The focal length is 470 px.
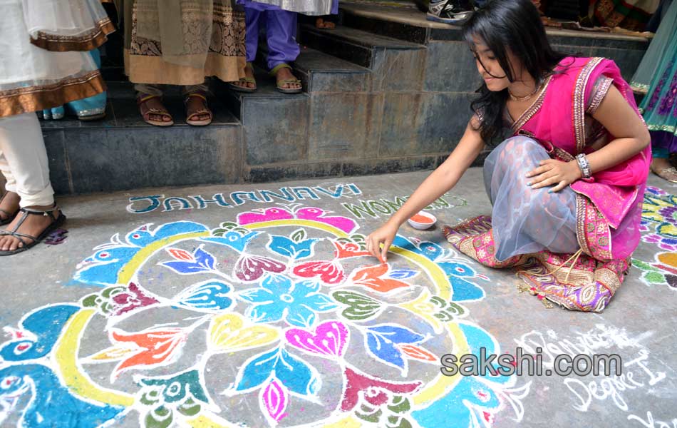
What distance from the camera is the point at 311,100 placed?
2.38 m

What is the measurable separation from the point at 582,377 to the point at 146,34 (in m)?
2.03

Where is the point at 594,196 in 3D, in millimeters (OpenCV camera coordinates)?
(845, -58, 1562)

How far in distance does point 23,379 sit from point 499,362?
122 cm

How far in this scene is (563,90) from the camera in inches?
60.0

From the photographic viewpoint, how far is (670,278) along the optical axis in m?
1.83

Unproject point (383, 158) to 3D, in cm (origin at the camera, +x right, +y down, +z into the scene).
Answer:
(26, -32, 267)

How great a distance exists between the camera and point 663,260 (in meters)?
1.97

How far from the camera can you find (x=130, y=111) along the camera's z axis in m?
2.25

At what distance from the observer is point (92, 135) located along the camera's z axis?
2.00 m

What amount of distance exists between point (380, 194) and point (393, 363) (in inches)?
48.7

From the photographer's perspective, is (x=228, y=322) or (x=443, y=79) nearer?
(x=228, y=322)

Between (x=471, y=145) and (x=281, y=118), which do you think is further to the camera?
(x=281, y=118)

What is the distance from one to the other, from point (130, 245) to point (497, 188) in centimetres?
136

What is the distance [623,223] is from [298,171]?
58.8 inches

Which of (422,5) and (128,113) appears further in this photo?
(422,5)

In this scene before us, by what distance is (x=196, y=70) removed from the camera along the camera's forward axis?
211 centimetres

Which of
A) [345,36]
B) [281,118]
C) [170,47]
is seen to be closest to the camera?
[170,47]

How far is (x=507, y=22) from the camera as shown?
1414mm

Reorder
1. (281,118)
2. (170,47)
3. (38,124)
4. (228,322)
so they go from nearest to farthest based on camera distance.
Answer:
1. (228,322)
2. (38,124)
3. (170,47)
4. (281,118)

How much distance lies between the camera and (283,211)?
6.98ft

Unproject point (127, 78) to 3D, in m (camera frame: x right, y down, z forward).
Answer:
(-1.23, -0.79, 2.75)

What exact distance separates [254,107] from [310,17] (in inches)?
58.1
